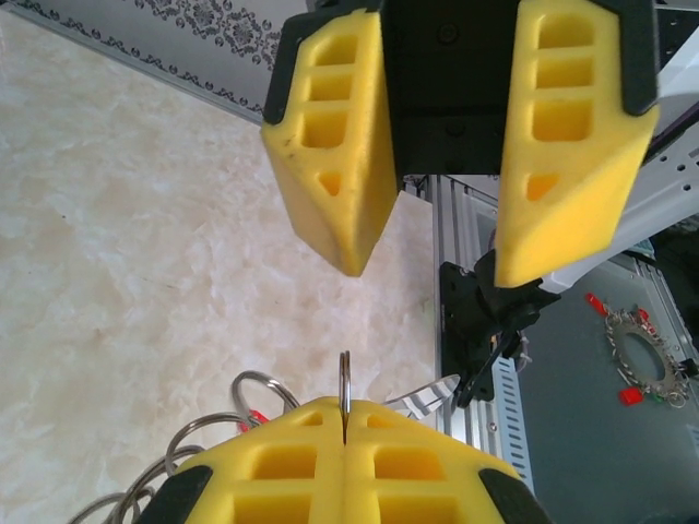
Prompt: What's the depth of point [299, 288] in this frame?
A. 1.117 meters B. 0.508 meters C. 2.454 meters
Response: B. 0.508 meters

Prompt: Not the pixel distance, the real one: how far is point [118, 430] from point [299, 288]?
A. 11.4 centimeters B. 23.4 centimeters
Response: B. 23.4 centimeters

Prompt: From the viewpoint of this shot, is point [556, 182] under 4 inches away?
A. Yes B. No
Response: A. Yes

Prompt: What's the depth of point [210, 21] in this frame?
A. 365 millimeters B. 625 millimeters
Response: B. 625 millimeters

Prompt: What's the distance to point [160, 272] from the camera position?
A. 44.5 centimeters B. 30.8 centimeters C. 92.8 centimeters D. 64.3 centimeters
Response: A. 44.5 centimeters

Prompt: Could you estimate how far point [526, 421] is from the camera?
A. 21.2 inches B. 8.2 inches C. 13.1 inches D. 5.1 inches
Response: A. 21.2 inches

